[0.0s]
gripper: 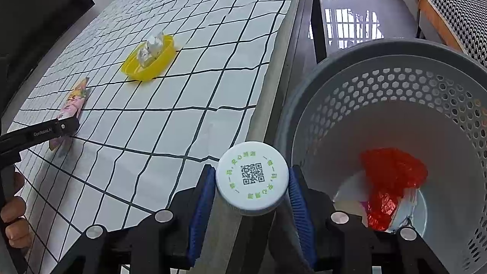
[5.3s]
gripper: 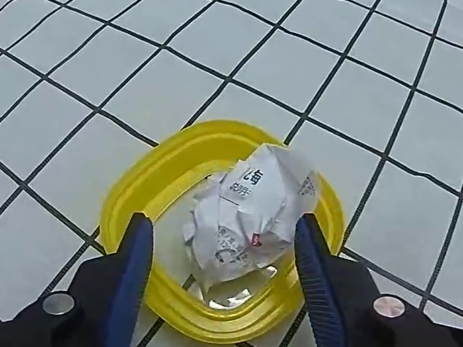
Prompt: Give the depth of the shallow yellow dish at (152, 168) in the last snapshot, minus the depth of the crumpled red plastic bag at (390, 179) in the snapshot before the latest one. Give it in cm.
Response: -14.2 cm.

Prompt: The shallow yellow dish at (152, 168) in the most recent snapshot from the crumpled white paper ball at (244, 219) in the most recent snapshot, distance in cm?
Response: Approximately 4.2 cm.

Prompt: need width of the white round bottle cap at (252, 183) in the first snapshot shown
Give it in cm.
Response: Approximately 3.6 cm.

